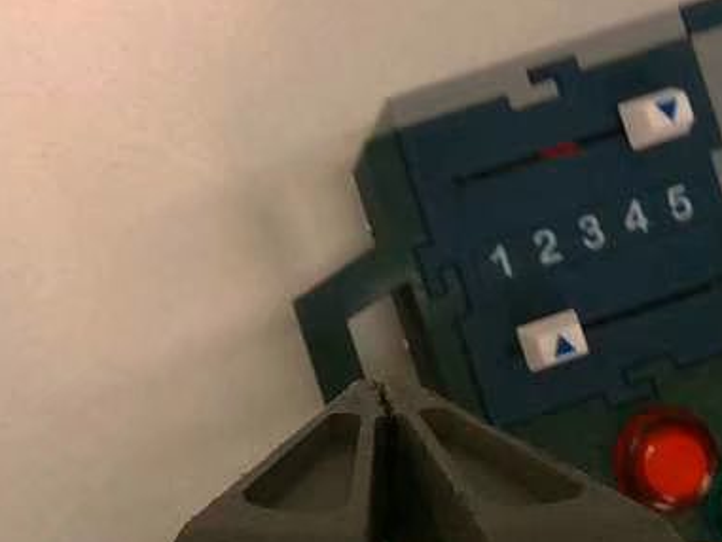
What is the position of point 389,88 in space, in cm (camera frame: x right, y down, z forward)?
(1.1, -7.7, 34.4)

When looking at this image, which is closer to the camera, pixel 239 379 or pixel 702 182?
pixel 702 182

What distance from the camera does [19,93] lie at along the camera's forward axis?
333 millimetres

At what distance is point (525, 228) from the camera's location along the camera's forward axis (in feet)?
0.854

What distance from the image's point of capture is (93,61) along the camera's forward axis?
33.6 centimetres

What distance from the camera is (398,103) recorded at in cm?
25.9

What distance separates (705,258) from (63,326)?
0.244 metres

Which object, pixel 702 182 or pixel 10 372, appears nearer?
pixel 702 182

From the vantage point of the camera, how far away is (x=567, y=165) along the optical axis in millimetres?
261

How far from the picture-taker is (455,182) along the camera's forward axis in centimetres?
25.9

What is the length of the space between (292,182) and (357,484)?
25.4 centimetres

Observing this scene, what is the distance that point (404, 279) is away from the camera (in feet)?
0.845

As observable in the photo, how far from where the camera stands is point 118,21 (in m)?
0.336

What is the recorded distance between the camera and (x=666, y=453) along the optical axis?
255 millimetres

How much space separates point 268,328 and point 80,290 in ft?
0.259

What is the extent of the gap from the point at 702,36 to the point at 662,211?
5.7 cm

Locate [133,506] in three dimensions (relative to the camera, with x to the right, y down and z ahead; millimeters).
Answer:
(-94, 98, 336)

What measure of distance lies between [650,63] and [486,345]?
10.4 cm

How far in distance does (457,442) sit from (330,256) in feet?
0.778

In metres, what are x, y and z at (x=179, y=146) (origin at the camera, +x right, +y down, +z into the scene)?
(-0.076, -0.052, 0.338)
